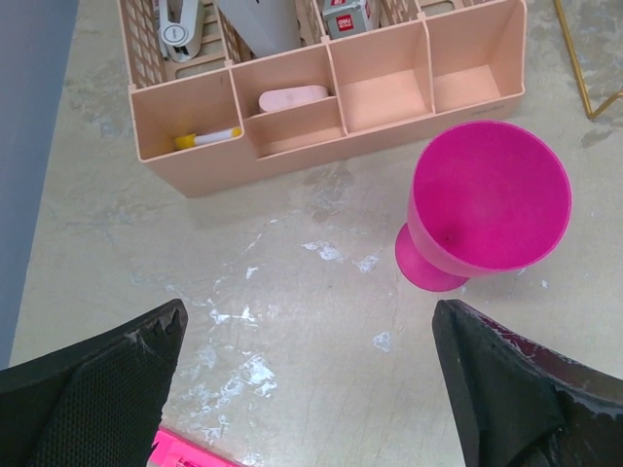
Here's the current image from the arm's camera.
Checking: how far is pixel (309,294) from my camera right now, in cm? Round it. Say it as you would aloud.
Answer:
thirty-eight centimetres
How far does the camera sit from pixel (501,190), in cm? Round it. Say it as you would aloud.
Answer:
twenty-six centimetres
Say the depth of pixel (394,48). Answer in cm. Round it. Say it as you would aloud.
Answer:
thirty-six centimetres
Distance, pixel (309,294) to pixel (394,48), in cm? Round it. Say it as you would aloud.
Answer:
twenty-three centimetres
